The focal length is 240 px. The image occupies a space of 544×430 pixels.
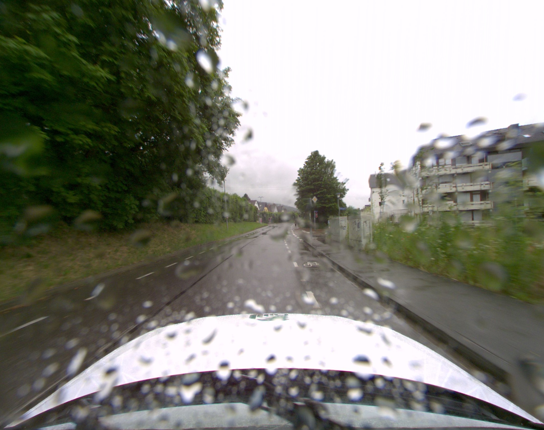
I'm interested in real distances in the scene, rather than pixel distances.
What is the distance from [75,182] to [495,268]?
13419 millimetres

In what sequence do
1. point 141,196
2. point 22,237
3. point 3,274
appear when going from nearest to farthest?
point 3,274 → point 22,237 → point 141,196

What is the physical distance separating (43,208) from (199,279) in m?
6.63

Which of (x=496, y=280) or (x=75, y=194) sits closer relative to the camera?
(x=496, y=280)

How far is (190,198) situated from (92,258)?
39.9ft

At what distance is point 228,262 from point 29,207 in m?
6.92

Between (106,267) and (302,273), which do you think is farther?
(106,267)

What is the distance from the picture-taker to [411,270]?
21.2 ft

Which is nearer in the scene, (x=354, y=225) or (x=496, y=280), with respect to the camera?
(x=496, y=280)

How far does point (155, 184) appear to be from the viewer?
11.9 m

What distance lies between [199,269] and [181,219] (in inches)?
577

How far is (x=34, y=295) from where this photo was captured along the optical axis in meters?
5.40

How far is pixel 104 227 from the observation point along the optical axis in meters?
11.4

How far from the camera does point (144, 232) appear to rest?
14030 mm

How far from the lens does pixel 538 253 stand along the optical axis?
450 centimetres

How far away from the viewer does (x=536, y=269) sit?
4.27m

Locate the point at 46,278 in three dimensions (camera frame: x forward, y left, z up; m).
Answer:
(6.02, 5.92, -1.63)

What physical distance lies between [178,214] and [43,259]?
1364cm

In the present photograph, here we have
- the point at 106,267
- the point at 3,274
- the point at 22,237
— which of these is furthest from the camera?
the point at 106,267

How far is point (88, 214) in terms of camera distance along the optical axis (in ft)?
32.4

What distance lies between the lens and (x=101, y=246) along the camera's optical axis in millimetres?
9628

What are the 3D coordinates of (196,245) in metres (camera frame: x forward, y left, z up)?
(16.67, 5.35, -2.14)

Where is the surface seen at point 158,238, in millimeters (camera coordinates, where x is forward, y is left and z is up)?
(14406, 7012, -1446)
